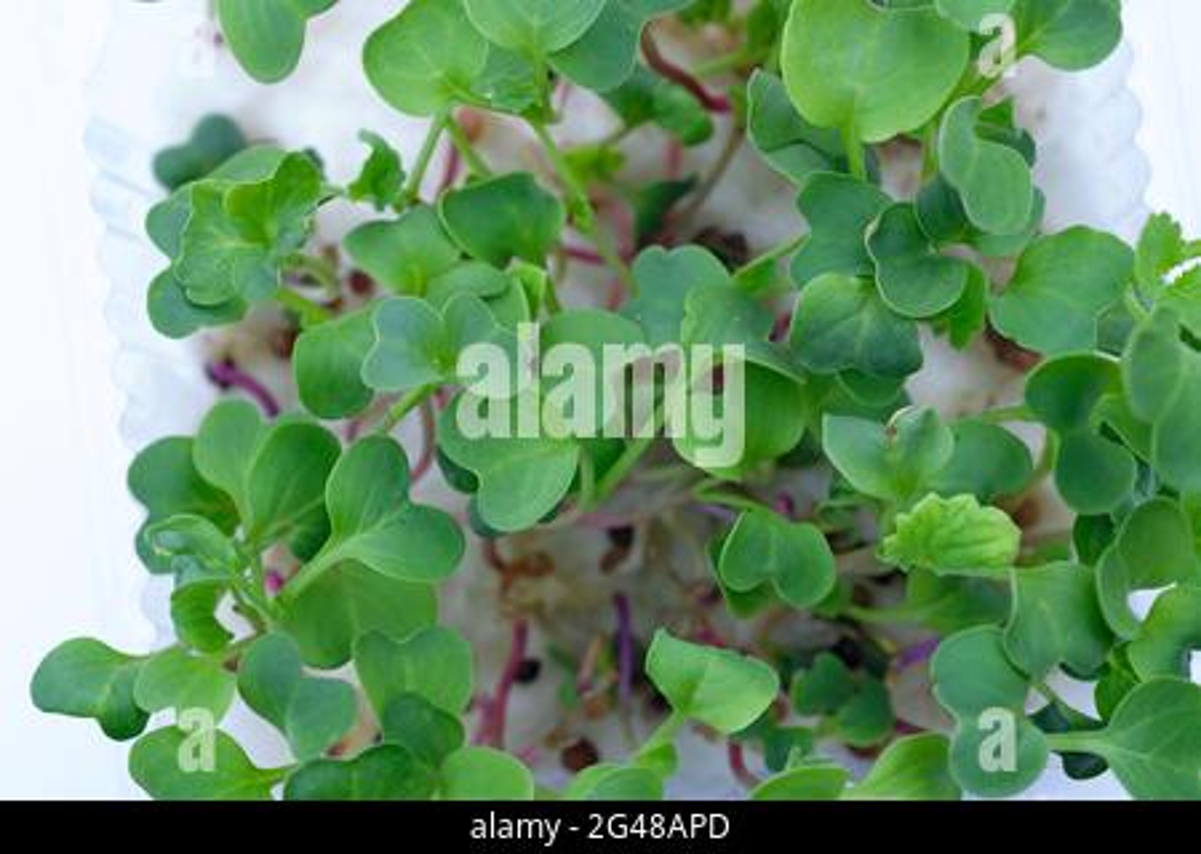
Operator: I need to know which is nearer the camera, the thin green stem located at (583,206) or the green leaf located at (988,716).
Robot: The green leaf sits closer.
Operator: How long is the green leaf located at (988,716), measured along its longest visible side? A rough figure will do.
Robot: I make the green leaf located at (988,716) about 16 millimetres.
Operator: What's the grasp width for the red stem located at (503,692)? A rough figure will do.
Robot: Somewhere near 2 millimetres.
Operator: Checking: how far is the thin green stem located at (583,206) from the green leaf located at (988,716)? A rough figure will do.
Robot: ~79 millimetres
